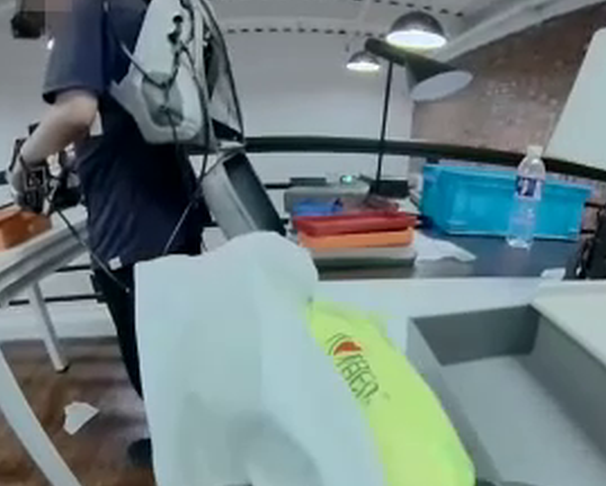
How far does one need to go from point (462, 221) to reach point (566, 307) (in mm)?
576

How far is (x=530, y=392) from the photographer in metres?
0.226

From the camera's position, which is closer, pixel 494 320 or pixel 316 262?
pixel 494 320

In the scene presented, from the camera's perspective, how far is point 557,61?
2.582 metres

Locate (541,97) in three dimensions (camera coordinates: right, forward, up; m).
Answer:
(2.242, 2.824, 1.555)

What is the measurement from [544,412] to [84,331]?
2249 millimetres

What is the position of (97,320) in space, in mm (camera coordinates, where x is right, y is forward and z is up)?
(-1197, 1849, -399)

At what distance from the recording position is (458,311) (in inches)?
10.51

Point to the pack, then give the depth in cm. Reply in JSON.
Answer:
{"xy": [379, 417], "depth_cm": 8.5}

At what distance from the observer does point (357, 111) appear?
528.9 cm

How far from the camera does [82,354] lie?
1.689 meters

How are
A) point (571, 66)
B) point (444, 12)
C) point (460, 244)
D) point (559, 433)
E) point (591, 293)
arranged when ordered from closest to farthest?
point (559, 433) < point (591, 293) < point (460, 244) < point (571, 66) < point (444, 12)

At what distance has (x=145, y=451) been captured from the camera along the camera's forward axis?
1063 mm

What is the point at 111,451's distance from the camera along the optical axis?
1.063m

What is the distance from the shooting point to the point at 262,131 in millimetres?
5213

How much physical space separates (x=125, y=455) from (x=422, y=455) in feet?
4.521

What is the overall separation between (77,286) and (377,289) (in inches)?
81.01

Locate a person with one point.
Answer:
(111,115)

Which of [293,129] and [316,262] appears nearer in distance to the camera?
[316,262]
